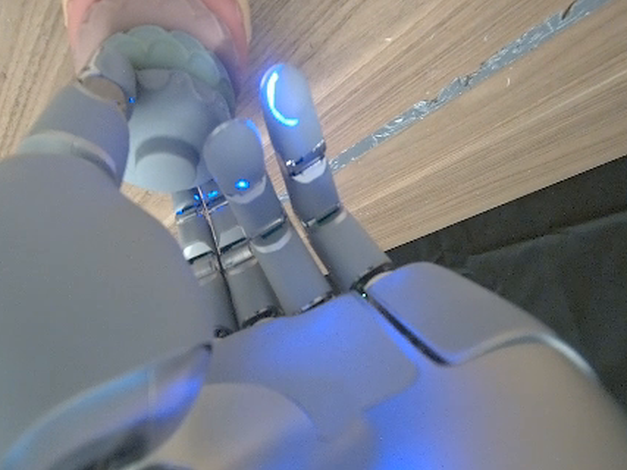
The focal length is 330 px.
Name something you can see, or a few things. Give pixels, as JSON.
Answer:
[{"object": "pink ring", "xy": [160, 2]}, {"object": "pale grey-green ring", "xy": [160, 50]}]

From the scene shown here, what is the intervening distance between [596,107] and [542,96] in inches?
2.64

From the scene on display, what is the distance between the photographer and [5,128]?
0.628ft

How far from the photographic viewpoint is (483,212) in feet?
1.598

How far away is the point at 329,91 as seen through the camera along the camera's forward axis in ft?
0.791

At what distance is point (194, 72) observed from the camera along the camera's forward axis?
125 mm

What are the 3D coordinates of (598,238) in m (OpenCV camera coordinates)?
(0.298, 0.004, 0.418)

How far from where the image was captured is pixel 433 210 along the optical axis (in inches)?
17.72

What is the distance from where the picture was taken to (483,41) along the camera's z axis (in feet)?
0.787

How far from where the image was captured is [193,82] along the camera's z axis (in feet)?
0.396

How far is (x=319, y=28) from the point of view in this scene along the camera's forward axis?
0.198m

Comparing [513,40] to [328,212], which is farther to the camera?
[513,40]

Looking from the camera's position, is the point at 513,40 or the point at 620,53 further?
the point at 620,53

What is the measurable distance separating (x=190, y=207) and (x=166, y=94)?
4.7 centimetres

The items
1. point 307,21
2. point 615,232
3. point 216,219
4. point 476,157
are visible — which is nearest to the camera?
point 216,219

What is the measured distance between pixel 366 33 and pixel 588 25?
149 mm

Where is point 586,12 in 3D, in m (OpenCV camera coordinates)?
(0.164, -0.126, 0.242)

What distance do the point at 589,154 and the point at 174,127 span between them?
17.42 inches
